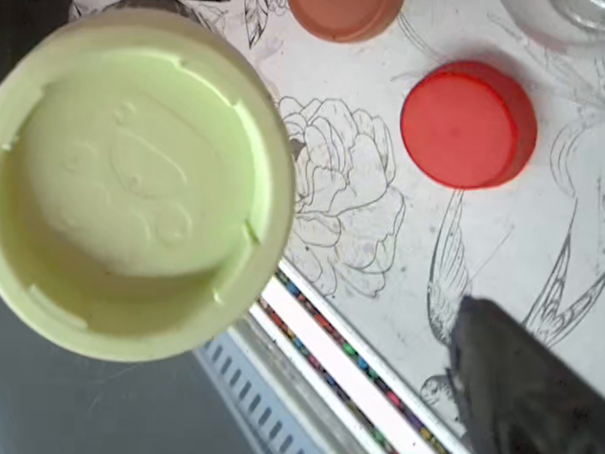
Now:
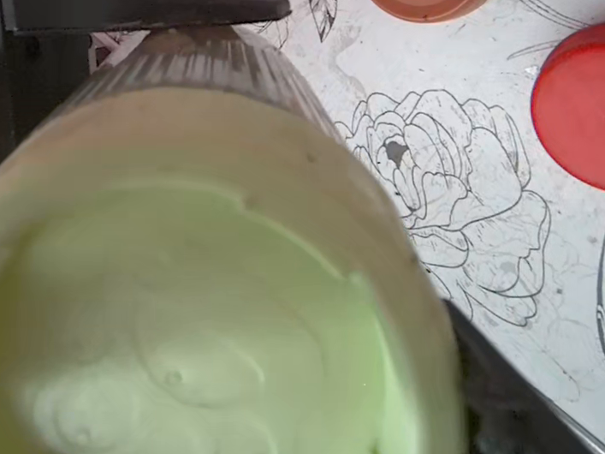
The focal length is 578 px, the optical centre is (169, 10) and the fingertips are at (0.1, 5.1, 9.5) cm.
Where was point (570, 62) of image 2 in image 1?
[432, 84]
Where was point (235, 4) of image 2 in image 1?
out of view
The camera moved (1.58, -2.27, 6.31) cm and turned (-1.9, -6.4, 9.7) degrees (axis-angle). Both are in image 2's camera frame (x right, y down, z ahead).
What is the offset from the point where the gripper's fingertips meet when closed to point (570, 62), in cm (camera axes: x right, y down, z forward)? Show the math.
In image 1: (432, 84)
Lens distortion: small
Without the rotation = (432, 84) rotated by (1.9, 6.4, -9.7) degrees = (521, 15)
Shift in x = 521 - 570 = -49 px
Pixels from centre = 521 - 169 = 352 px
Depth = (focal length · move right - pixels from centre · move ahead) / shift = (578 · 1.58 - 352 · 6.31) / (-49) = (913.24 - 2221.12) / (-49) = -1307.88 / (-49) = 26.7 cm
Right of the camera = (x - centre x) · depth / focal length = (570 - 169) · 26.7 / 578 = 18.5 cm
Down from the camera = (y - centre y) · depth / focal length = (62 - 10) · 26.7 / 578 = 2.4 cm
Offset = (right, down, depth) - fingertips = (18.5, 2.4, 26.7) - (0.1, 5.1, 9.5) = (18.4, -2.7, 17.2) cm
Would the fingertips close on that exact spot? no
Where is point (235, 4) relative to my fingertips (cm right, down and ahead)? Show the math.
In image 1: out of view, so can't triangulate
Depth by eye ≈ 18.4 cm
Right of the camera = (x - centre x) · depth / focal length = (235 - 169) · 18.4 / 578 = 2.1 cm
Down from the camera = (y - centre y) · depth / focal length = (4 - 10) · 18.4 / 578 = -0.2 cm
Offset = (right, down, depth) - fingertips = (2.1, -0.2, 18.4) - (0.1, 5.1, 9.5) = (2.0, -5.3, 8.9) cm
Would the fingertips close on that exact spot? no
